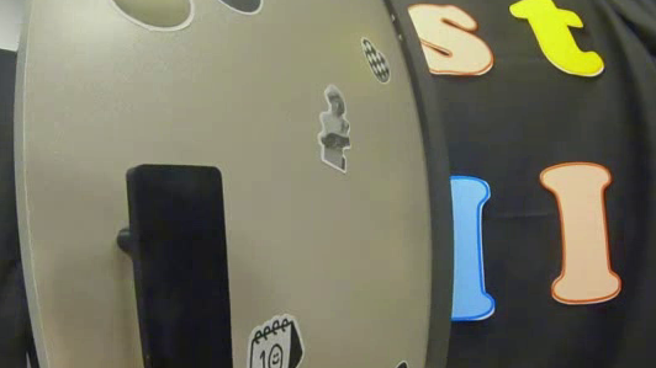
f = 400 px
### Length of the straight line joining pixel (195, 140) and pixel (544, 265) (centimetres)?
Roughly 74.2 cm in a straight line.

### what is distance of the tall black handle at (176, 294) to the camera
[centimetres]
The depth is 11.1 cm.

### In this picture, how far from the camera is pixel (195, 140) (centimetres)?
It's roughly 16.9 cm from the lens.

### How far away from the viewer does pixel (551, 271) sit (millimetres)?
I'd estimate 694 mm.

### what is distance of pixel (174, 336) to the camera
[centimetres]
Its depth is about 10.7 cm.

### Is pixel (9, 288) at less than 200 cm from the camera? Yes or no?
Yes

